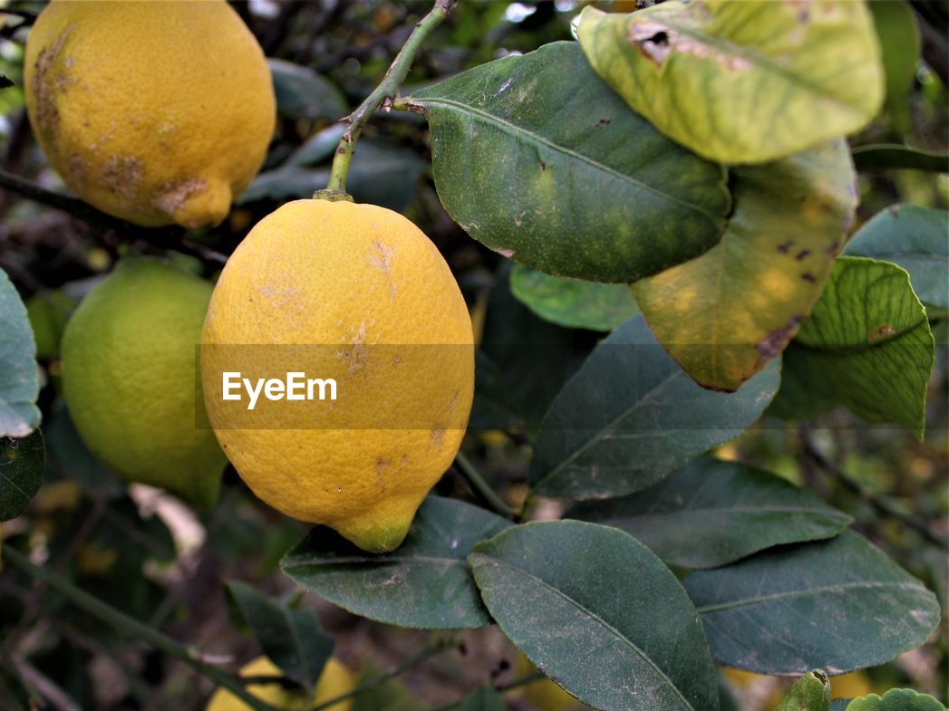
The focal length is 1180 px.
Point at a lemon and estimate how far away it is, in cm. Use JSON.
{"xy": [351, 342], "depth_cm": 27.8}
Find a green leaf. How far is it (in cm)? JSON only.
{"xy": [567, 169], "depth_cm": 27.8}
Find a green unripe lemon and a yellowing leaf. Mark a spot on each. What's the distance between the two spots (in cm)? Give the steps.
Green unripe lemon: pixel (143, 379), depth ≈ 35.6 cm
Yellowing leaf: pixel (754, 268), depth ≈ 26.4 cm
Offset in the image plane ≈ 15.7 cm
Depth offset = 35.6 − 26.4 = 9.2 cm
Straight-line distance = √(offset in the image plane² + depth offset²) = √(15.7² + 9.2²) = 18.2 cm
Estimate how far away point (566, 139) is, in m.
0.279
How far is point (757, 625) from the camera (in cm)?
34.6
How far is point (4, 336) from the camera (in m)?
0.253
